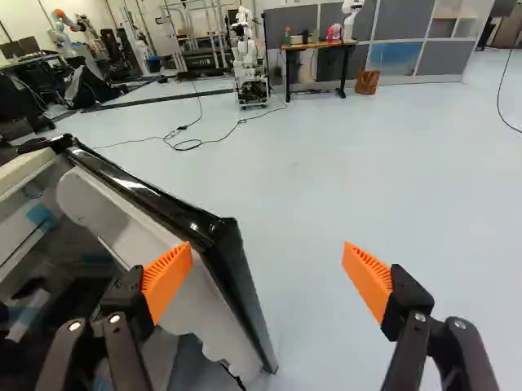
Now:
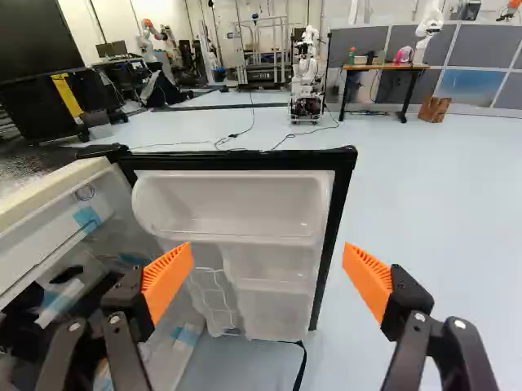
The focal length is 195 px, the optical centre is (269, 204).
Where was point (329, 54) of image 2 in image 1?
[265, 36]
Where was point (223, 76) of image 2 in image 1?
[159, 65]
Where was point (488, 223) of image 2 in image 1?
[417, 173]
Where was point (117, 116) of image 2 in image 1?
[41, 124]
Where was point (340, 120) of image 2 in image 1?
[287, 101]
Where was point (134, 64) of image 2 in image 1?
[50, 62]
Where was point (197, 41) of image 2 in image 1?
[122, 30]
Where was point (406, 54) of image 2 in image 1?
[337, 32]
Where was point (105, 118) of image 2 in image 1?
[27, 127]
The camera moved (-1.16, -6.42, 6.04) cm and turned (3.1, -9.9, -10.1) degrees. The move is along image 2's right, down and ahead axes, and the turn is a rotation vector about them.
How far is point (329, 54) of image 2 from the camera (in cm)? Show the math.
Match in image 1: (265, 36)
Lens distortion: small
With the camera's turn undone = (265, 36) rotated by (-3.1, 9.9, 10.1) degrees = (326, 55)
Parallax in x = 326 - 329 = -3 px, too small to triangulate
Estimated depth ≈ 304.8 cm
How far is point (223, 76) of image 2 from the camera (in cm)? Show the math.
Match in image 1: (159, 65)
Lens distortion: small
With the camera's turn undone = (159, 65) rotated by (-3.1, 9.9, 10.1) degrees = (225, 76)
Parallax in x = 225 - 223 = 2 px, too small to triangulate
Estimated depth ≈ 706.1 cm
